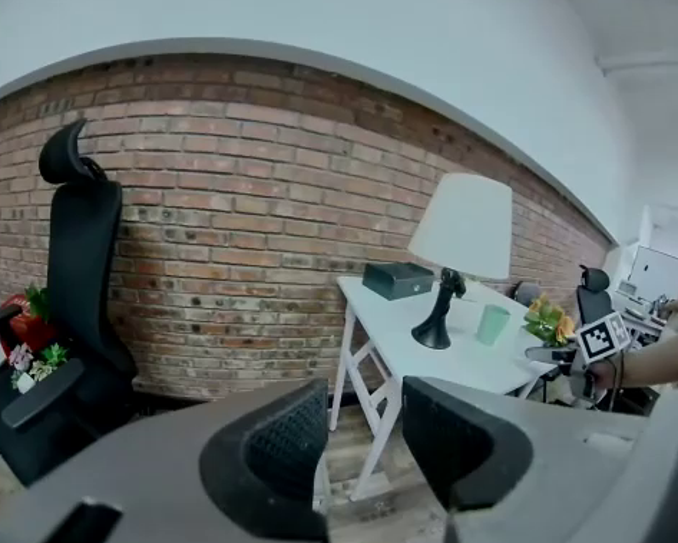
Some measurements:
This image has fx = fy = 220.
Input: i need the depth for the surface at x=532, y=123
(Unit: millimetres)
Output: 647
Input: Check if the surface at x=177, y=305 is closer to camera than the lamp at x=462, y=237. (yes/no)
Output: no
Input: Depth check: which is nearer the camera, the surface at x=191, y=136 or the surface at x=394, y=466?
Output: surface at x=191, y=136
